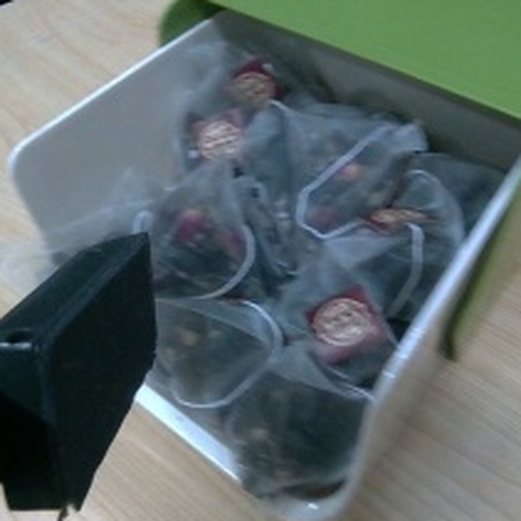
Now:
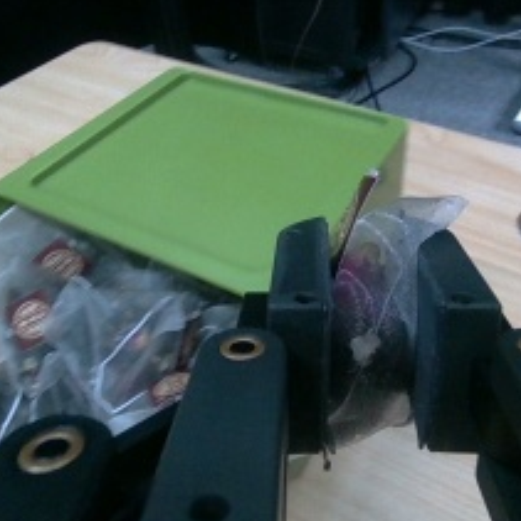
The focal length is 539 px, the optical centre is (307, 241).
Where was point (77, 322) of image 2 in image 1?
[274, 147]
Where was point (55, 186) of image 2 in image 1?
out of view
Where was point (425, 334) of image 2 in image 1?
on the gripper
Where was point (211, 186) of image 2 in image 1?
[437, 17]
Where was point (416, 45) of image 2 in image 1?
out of view
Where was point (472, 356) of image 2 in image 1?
on the gripper
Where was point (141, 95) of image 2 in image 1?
out of view
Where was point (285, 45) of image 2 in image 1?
out of view
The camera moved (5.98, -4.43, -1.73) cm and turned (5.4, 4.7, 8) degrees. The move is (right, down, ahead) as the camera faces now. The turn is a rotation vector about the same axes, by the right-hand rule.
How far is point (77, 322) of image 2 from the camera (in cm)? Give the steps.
Match in image 1: (274, 147)
Lens distortion: small
Corrected for the turn = (274, 147) rotated by (-5.4, -4.7, -8) degrees = (221, 206)
Disparity in x = 221 − 77 = 144 px
Pixels from centre = 221 − 307 = -86 px
Depth = (focal length × move right − pixels from centre × move ahead) ÷ disparity = (539 × 5.98 − (-86) × (-1.73)) ÷ 144 = (3223.22 − 148.78) ÷ 144 = 3074.44 ÷ 144 = 21.4 cm
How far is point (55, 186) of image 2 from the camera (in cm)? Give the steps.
Match in image 1: out of view, so can't triangulate
Depth by eye ≈ 22.3 cm
